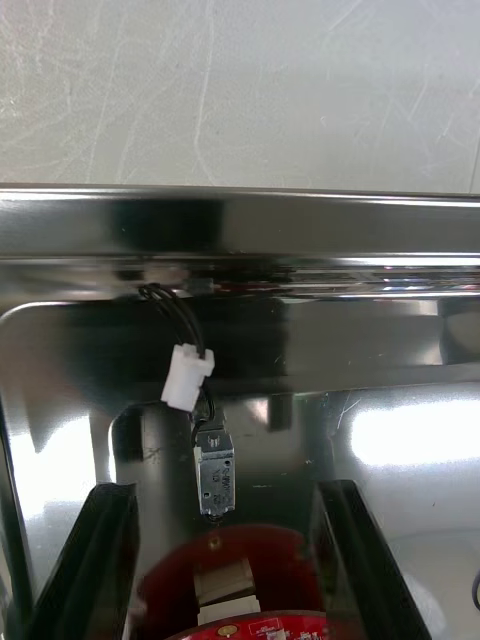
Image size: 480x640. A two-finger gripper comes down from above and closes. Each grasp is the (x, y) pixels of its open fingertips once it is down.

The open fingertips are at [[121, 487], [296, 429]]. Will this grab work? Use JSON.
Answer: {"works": true}

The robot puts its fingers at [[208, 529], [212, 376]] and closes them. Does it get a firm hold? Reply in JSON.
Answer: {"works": false, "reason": "blocked"}

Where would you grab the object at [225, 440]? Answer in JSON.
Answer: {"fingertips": [[154, 462], [267, 448]]}

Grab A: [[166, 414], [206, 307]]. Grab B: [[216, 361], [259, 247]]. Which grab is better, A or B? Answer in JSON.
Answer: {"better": "A", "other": "finger_hits_object"}

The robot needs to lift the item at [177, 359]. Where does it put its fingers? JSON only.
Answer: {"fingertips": [[129, 347], [244, 379]]}

